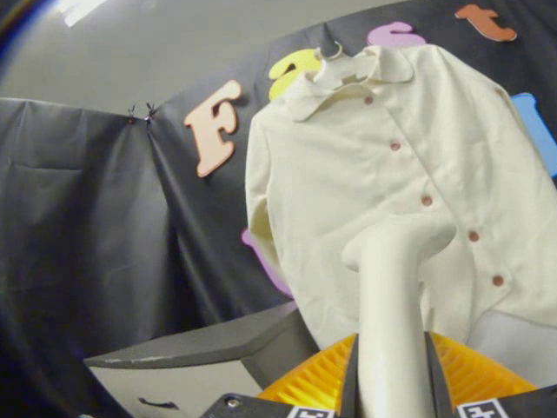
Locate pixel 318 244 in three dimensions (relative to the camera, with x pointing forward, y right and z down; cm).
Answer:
(37.8, 5.3, 5.5)

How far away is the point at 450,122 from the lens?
33.9 cm

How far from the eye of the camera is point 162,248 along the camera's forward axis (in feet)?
2.769

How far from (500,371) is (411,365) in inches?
1.45

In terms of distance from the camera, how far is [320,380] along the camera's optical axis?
95 mm

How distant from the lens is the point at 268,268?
0.857m

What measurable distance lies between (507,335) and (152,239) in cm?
91.7

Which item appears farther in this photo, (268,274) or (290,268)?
(268,274)

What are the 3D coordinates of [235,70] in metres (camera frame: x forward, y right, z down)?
(1.009, -0.224, -0.605)

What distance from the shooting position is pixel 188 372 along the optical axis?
274 mm

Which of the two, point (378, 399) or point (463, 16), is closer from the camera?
point (378, 399)

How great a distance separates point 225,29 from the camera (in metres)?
1.790

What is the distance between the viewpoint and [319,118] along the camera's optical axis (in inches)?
16.78

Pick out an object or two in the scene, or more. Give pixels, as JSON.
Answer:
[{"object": "single garment steamer", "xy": [394, 300]}, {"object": "grey slanted board", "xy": [207, 343]}]

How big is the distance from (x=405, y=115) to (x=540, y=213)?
0.258 m

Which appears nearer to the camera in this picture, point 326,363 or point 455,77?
point 326,363

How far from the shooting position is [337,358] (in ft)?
0.365

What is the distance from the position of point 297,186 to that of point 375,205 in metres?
0.119
